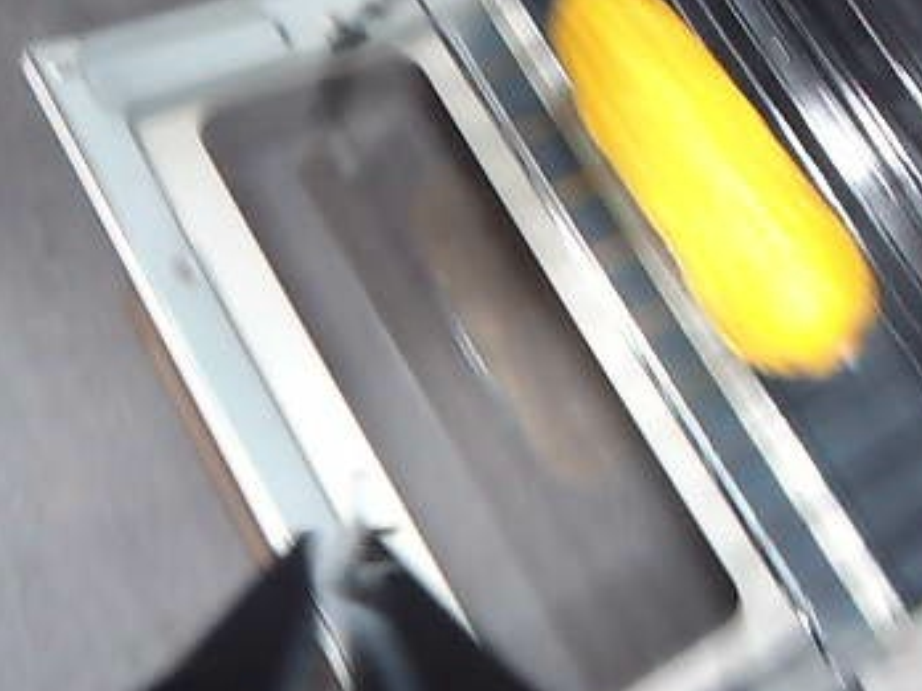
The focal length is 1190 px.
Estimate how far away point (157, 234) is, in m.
0.354
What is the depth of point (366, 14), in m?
0.409
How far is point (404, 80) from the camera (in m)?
0.458
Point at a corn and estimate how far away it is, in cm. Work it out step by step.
Pixel: (774, 268)
Edges: (647, 214), (765, 125)
Size in pixels = √((765 − 647)² + (214 − 125)²) = 148 px
Physical size ≈ 4.1 cm
Depth = focal length × physical size / size in pixels = 1190 × 4.1 / 148 = 33.0 cm
